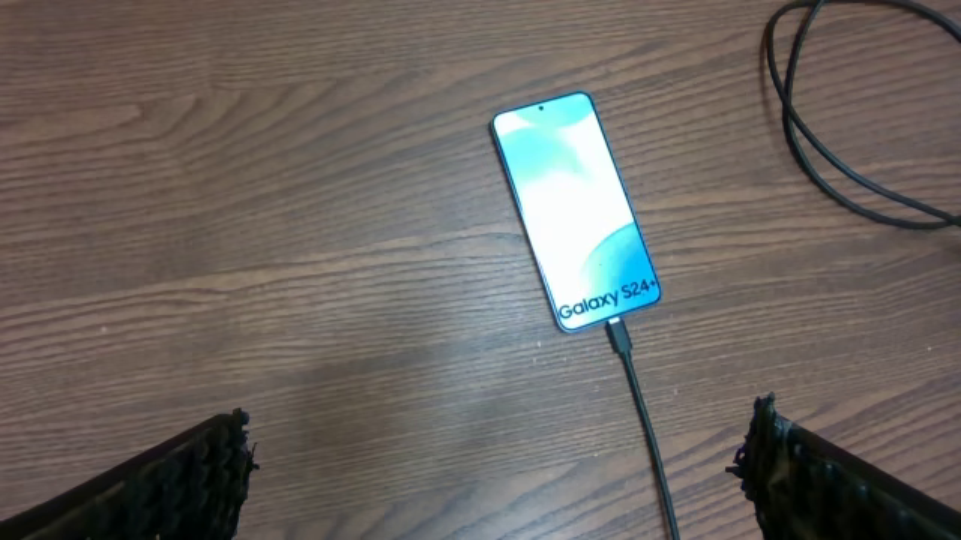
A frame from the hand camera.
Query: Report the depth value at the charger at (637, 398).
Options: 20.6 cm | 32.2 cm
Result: 32.2 cm
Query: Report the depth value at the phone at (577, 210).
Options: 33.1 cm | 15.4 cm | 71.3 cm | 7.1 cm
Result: 33.1 cm
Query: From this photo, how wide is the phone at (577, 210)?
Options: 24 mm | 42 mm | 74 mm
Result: 74 mm
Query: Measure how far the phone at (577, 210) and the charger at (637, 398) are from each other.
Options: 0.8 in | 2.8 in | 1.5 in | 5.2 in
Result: 5.2 in
